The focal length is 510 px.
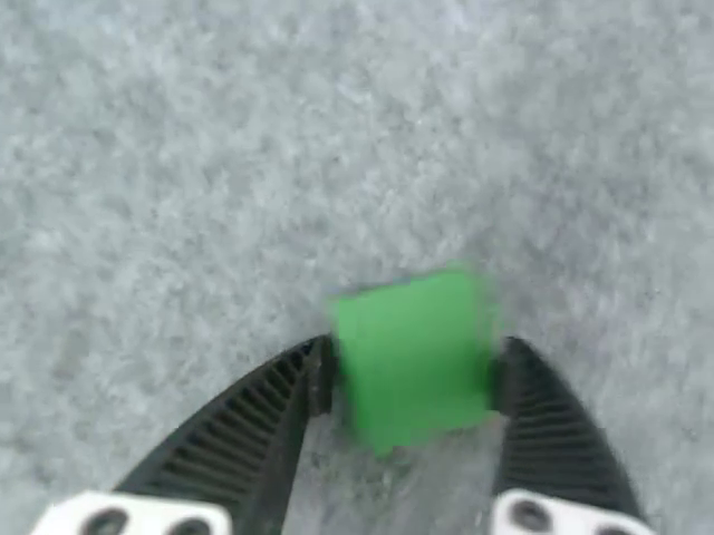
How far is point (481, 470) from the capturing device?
0.117 metres

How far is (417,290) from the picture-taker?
10.3 centimetres

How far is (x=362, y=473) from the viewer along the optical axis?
112 mm

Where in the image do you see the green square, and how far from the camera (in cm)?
(412, 361), 10.2 cm

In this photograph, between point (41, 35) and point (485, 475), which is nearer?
point (41, 35)

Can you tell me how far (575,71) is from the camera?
0.117 meters

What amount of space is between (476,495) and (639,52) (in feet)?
0.363

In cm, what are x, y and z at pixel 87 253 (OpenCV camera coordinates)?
(-5.1, -0.2, 9.9)

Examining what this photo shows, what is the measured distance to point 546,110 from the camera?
116 millimetres

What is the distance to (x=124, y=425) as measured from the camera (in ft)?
0.334

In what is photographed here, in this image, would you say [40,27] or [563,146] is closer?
[40,27]

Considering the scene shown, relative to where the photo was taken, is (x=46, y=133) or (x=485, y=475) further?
(x=485, y=475)

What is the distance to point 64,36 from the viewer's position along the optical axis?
9.6 cm

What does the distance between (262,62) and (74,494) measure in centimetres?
9.4

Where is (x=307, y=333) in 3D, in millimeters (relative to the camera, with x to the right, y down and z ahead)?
(-9, 15, 108)

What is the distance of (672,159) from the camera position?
12.2cm

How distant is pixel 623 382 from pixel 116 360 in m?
0.114

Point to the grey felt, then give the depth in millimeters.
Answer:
[166,133], 101 millimeters

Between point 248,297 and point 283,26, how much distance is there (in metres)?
0.056
